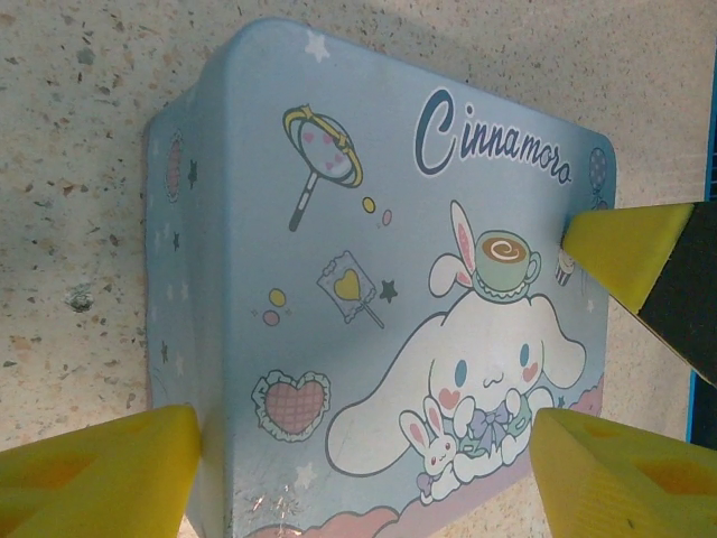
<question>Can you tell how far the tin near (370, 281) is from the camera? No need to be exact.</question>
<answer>10 cm from the camera.</answer>
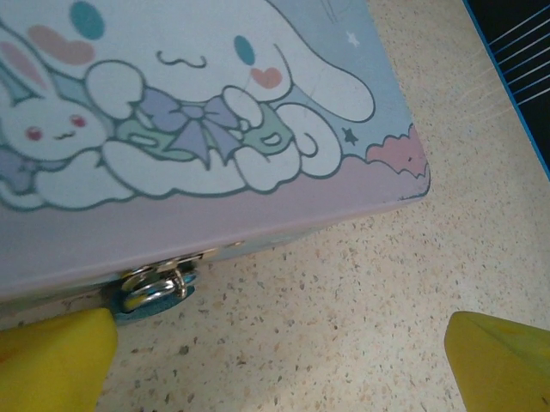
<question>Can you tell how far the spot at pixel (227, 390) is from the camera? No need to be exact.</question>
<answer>13 cm from the camera.</answer>
